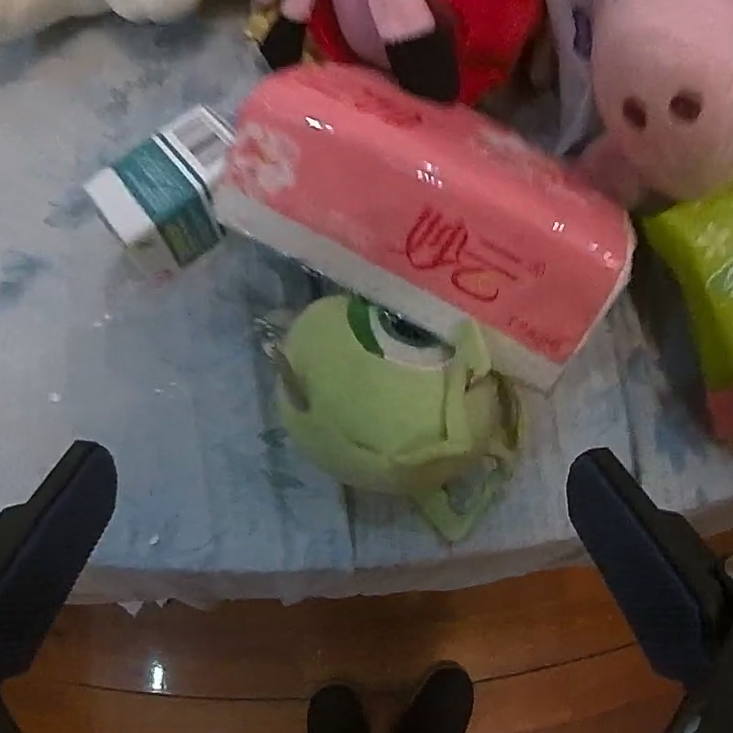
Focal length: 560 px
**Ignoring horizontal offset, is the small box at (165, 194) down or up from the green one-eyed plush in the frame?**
Up.

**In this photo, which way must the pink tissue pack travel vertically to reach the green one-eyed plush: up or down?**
Down.

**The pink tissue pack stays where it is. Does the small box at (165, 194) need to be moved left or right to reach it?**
Right.

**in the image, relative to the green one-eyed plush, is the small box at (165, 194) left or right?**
Left.

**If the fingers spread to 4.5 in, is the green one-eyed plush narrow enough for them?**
Yes.

